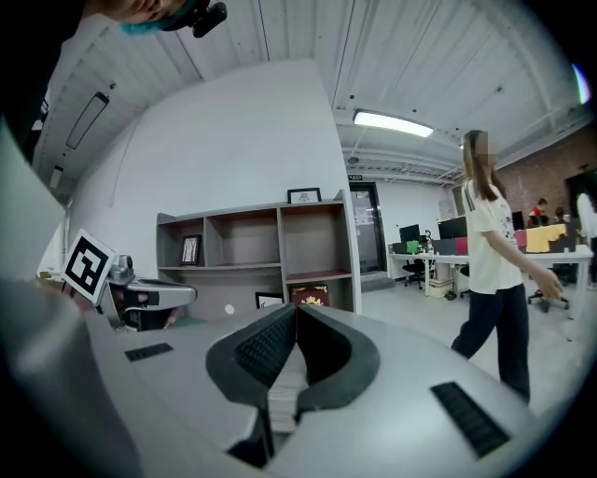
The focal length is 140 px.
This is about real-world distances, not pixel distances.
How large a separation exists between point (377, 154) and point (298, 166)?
2.554 m

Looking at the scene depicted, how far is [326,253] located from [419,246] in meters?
2.742

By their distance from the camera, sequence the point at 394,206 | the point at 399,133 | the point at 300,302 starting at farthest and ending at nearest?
the point at 394,206 → the point at 399,133 → the point at 300,302

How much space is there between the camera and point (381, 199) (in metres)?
3.346

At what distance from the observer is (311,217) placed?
0.634 metres

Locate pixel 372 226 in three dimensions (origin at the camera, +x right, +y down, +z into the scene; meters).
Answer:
(1.888, -0.243, 3.421)

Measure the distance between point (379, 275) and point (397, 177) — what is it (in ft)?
8.434

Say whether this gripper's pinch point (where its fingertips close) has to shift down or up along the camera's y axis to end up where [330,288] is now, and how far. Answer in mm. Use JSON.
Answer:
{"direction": "down", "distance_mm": 182}

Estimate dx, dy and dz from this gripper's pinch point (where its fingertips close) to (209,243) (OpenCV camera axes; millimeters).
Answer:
(-366, -22, 412)

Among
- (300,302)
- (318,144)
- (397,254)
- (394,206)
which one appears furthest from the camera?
(394,206)

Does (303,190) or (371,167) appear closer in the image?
(303,190)

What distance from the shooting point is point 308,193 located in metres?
0.633

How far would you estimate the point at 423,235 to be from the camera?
2.652 meters

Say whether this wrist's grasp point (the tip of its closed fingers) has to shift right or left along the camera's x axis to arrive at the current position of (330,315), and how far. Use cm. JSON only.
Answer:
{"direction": "right", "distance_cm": 2.8}

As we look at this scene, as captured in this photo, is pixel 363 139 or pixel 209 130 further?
pixel 363 139

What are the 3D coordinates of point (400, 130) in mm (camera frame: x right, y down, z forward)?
(1264, -1328, 1291)

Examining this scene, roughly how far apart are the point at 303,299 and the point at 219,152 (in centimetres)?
88.2

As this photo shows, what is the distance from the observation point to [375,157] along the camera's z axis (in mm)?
2338

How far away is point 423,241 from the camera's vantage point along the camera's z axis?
2551mm

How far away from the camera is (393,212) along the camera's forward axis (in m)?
3.290

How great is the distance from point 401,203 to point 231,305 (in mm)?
4264

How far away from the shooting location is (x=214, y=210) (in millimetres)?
639

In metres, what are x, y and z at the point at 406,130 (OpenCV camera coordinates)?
(1.339, -1.333, 1.267)

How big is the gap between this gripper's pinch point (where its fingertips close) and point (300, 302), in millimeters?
487

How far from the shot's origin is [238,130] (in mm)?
683

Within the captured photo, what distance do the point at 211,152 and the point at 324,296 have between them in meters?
0.968

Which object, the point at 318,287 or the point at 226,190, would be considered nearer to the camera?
the point at 318,287
